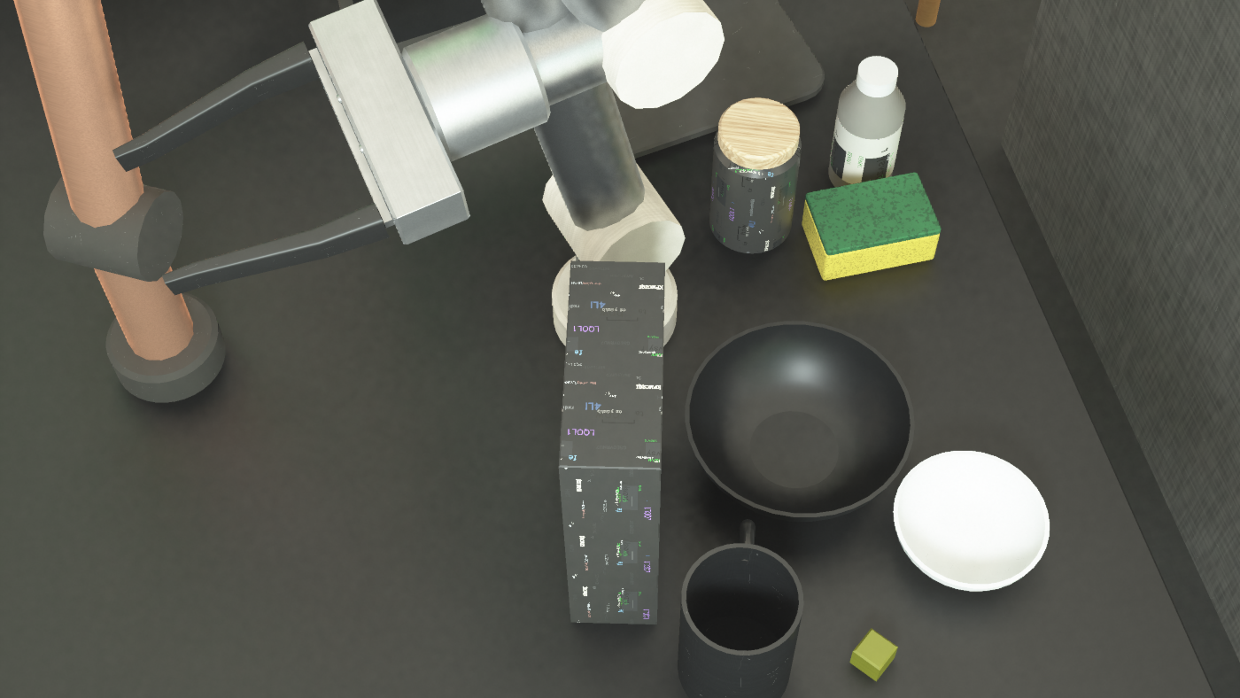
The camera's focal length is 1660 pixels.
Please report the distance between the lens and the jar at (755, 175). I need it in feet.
About 4.0 feet from the camera.

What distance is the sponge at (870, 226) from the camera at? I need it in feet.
About 4.2 feet.

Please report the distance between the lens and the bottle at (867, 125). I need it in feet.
I'd estimate 4.2 feet.

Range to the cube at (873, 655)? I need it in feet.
Its depth is about 3.6 feet.

